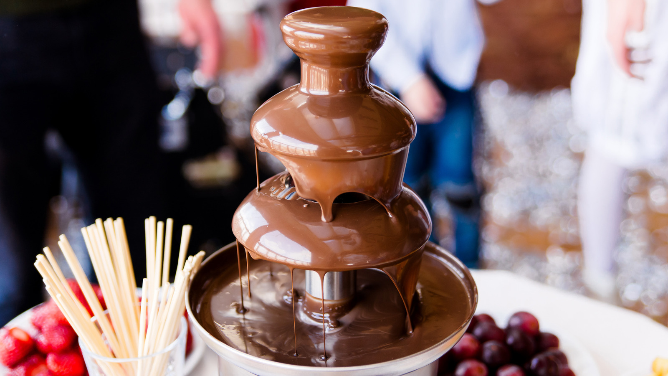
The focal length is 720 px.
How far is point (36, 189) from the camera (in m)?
1.332
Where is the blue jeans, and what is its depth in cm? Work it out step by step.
Position in the image: (450, 167)
Endpoints: (437, 77), (462, 261)
Apparent span = sqrt((462 - 437)**2 + (261 - 77)**2) = 186 px
True span ~ 36.2 cm
Depth = focal length * true span / apparent span = 720 * 36.2 / 186 = 140.1 cm
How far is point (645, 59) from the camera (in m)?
1.150
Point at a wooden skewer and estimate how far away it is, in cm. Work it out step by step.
Position in the image: (122, 293)
Endpoints: (100, 219), (150, 374)
Apparent span = sqrt((150 - 100)**2 + (374 - 219)**2) = 163 px
True span ~ 15.4 cm
Depth = focal length * true span / apparent span = 720 * 15.4 / 163 = 68.0 cm
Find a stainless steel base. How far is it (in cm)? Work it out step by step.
Position in the image: (240, 370)
Endpoints: (218, 369), (436, 370)
Apparent span = sqrt((436 - 218)**2 + (370 - 369)**2) = 218 px
True span ~ 19.5 cm
Depth = focal length * true span / apparent span = 720 * 19.5 / 218 = 64.4 cm
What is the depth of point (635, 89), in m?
1.179
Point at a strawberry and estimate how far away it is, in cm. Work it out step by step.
Position in the image: (31, 367)
Endpoints: (7, 372), (45, 364)
Apparent span = sqrt((45 - 7)**2 + (372 - 364)**2) = 39 px
True span ~ 3.9 cm
Depth = focal length * true span / apparent span = 720 * 3.9 / 39 = 72.0 cm
